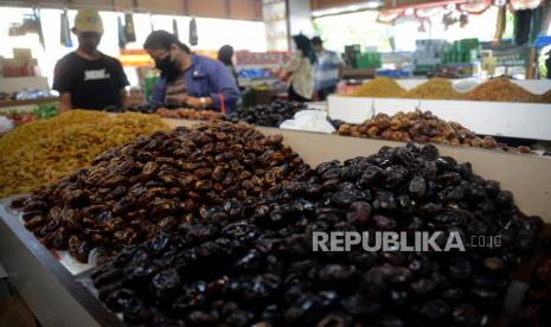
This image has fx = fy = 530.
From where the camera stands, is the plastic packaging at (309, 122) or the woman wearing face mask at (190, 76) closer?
the plastic packaging

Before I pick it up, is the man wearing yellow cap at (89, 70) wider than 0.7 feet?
yes

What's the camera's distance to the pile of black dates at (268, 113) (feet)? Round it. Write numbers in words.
nine feet

